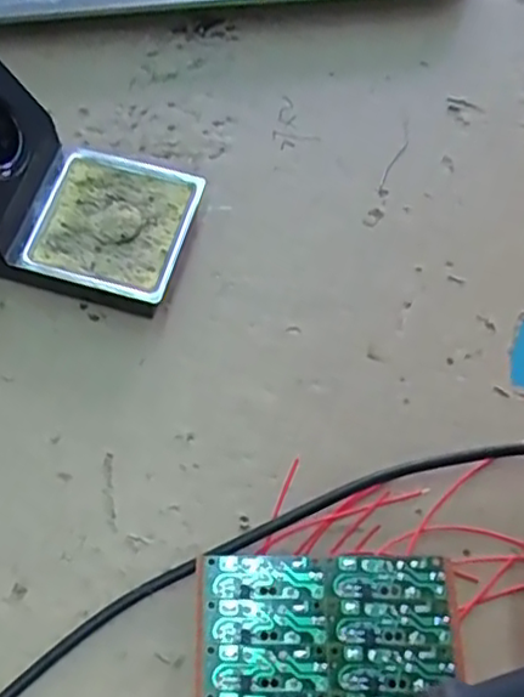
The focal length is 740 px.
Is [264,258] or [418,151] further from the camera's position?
[418,151]

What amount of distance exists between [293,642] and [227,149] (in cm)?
23.8

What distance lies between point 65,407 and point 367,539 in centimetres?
13.8

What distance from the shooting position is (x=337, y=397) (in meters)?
0.324

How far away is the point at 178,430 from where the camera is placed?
0.313 m

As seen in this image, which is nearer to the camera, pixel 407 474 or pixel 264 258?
pixel 407 474

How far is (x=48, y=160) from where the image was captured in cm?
34.7

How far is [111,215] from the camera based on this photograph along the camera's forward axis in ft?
1.111

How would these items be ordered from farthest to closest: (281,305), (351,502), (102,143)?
1. (102,143)
2. (281,305)
3. (351,502)

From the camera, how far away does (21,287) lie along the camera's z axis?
1.109 feet

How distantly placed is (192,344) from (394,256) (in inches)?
4.13

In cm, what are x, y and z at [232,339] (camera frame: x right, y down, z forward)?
(-1.3, -0.4, 33.4)

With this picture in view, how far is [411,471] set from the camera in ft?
0.991

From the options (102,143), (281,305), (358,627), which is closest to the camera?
(358,627)

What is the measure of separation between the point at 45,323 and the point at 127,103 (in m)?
0.133

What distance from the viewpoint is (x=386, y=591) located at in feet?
0.902

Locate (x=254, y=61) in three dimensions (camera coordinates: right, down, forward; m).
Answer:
(-0.005, -0.152, 0.405)

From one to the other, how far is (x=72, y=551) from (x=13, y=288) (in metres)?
0.126

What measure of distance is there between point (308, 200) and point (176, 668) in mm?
221

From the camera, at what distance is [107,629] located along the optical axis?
27.5cm

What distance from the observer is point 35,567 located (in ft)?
0.931

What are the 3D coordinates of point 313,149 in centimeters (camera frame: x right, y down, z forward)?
(2.5, -9.9, 38.1)
